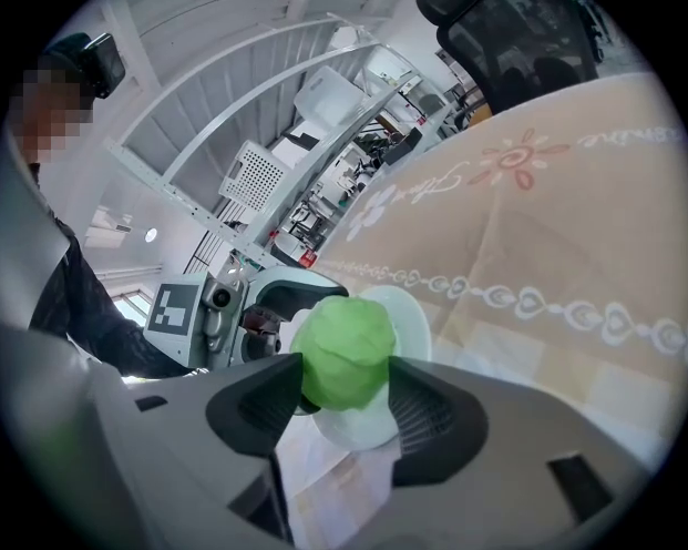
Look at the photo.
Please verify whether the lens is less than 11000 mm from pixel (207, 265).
Yes
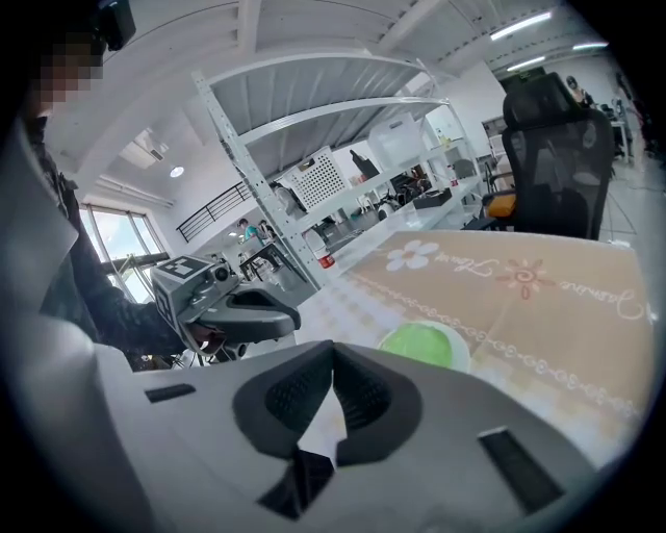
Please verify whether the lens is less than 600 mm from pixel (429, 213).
No
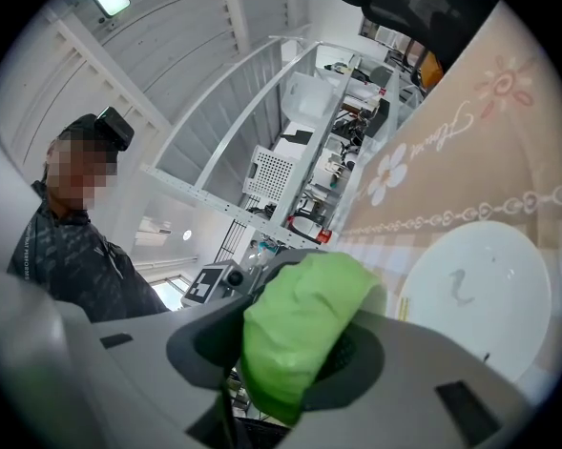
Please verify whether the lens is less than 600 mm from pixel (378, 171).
Yes
